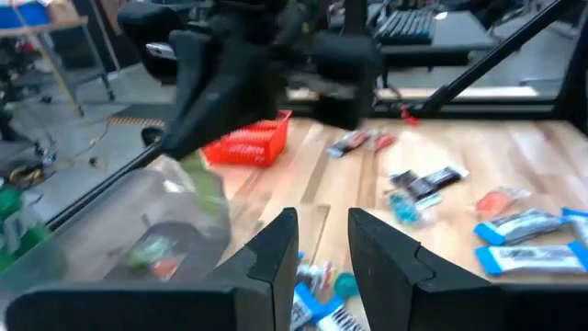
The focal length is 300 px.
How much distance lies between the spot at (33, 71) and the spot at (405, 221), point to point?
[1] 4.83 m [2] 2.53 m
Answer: [1]
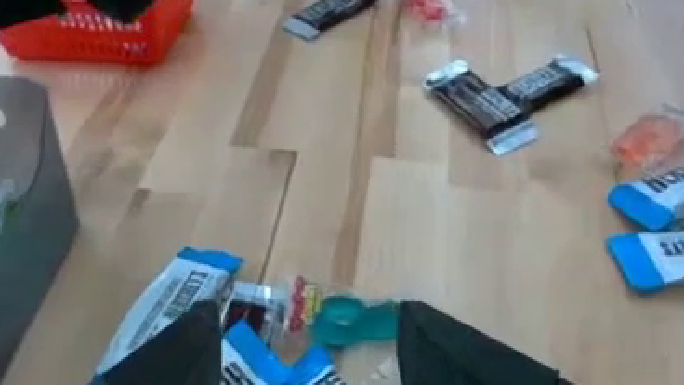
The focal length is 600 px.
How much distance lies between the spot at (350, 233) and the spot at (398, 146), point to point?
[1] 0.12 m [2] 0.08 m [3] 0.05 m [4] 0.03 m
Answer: [2]
